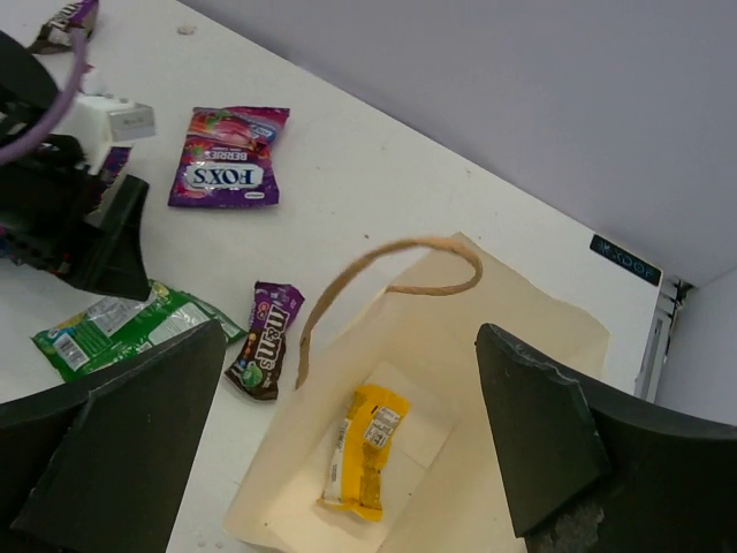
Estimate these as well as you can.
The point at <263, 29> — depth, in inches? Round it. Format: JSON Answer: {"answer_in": 28}
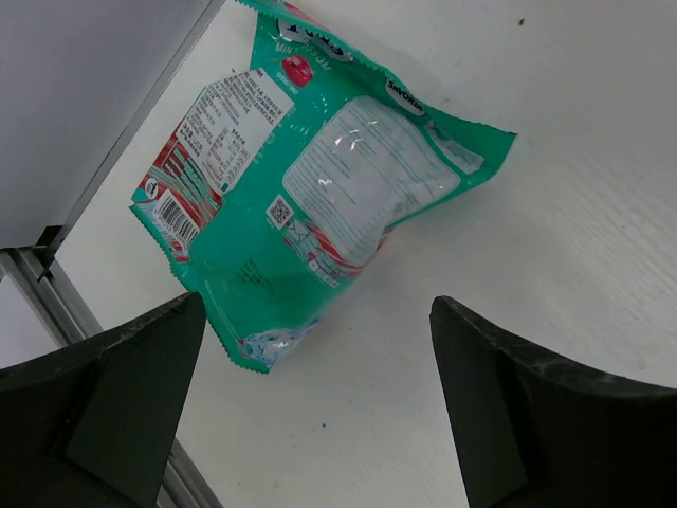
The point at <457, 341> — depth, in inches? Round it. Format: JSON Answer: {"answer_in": 5}
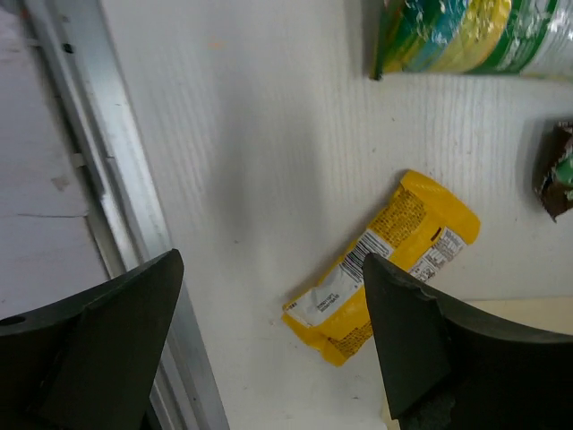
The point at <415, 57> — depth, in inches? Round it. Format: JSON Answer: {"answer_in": 7}
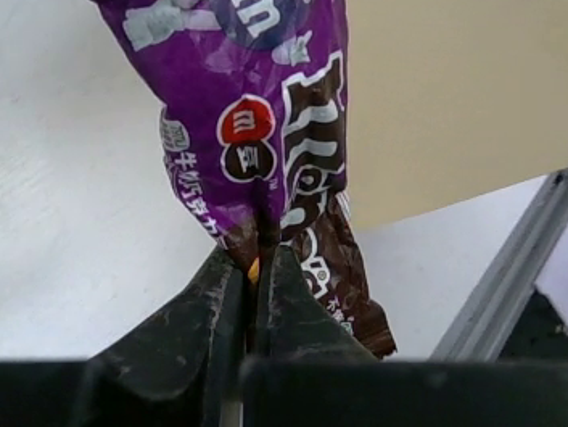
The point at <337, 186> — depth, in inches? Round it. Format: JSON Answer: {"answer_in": 6}
